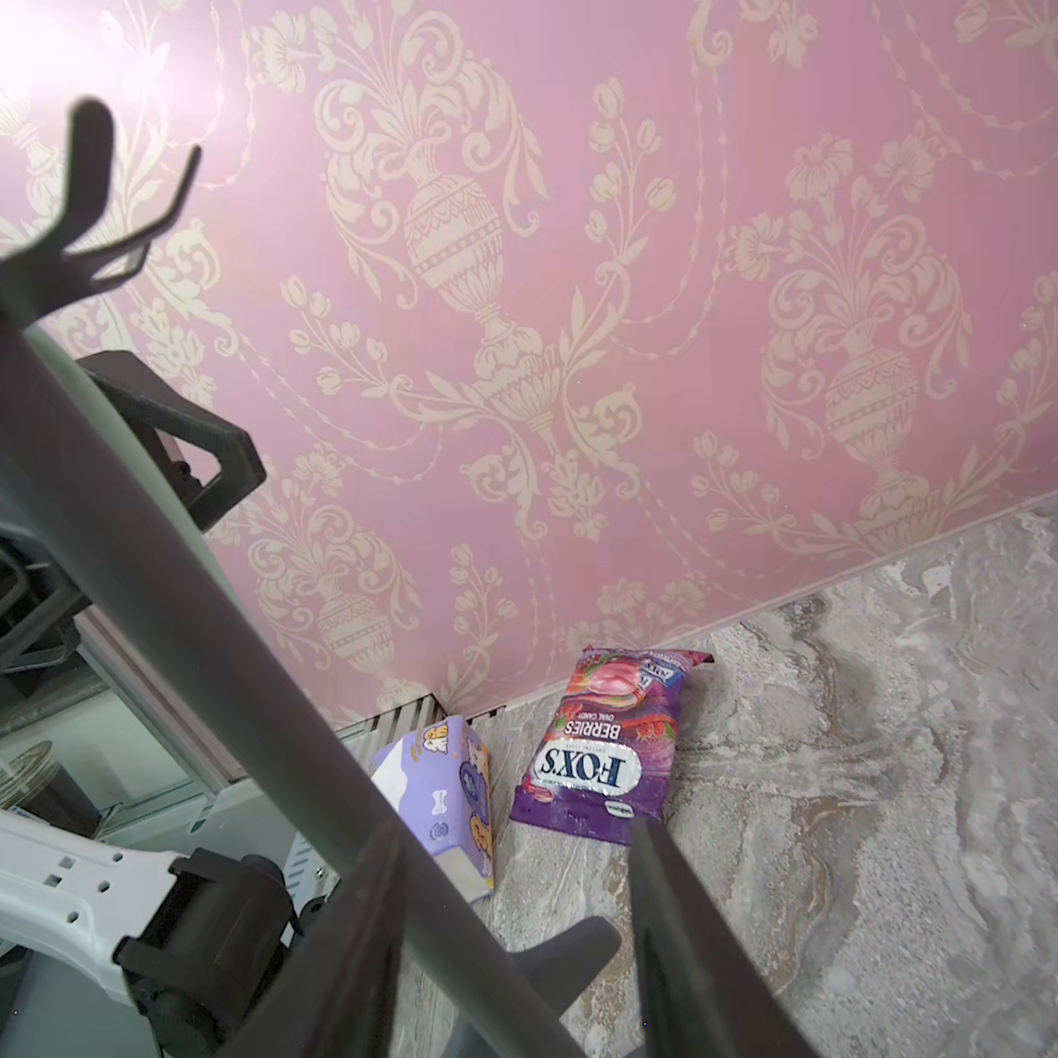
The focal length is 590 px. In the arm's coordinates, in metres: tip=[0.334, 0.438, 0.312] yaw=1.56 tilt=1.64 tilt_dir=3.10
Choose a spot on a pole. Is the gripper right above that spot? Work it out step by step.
Pole: pixel (106, 458)
Going straight down, the gripper lands: below the image
Gap right in the image ≈ -0.043 m
Gap up in the image ≈ 0.030 m
Image right, in the arm's axes = (cos(yaw), sin(yaw)) = (cos(1.56), sin(1.56)) = (0.011, 1.000)
Image up, in the arm's axes = (-sin(yaw), cos(yaw)) = (-1.000, 0.011)
Move = gap right × image right + gap up × image up = -0.043 × (0.011, 1.000) + 0.030 × (-1.000, 0.011) = (-0.030, -0.043) m
New position = tip + move = (0.334, 0.438) + (-0.030, -0.043) = (0.304, 0.395) m
Length of the move = √((-0.030)² + (-0.043)²) = 0.052 m
Lined up (within 0.02 m)? 0.052 ≥ 0.02, so no
